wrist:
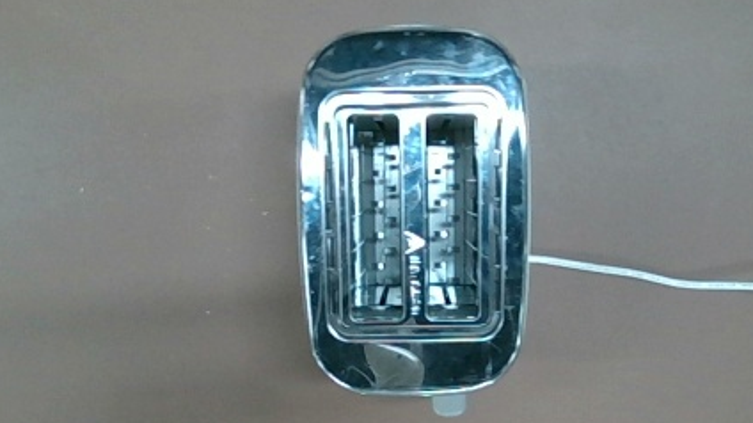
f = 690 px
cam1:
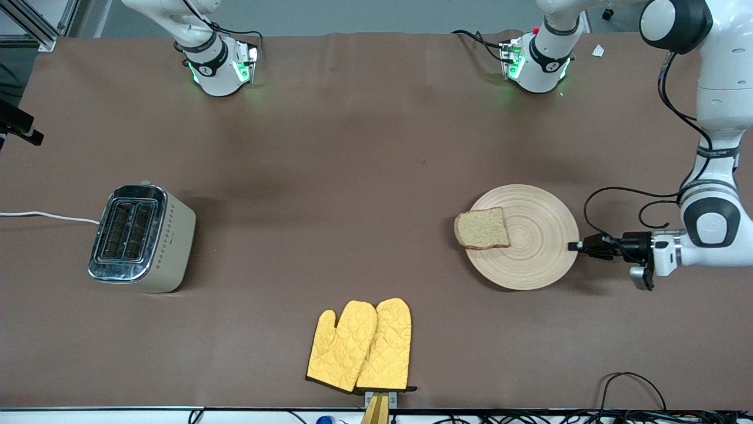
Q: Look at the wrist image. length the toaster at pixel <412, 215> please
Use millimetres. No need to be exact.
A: 247 mm
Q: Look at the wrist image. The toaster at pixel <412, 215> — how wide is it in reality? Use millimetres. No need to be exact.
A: 154 mm
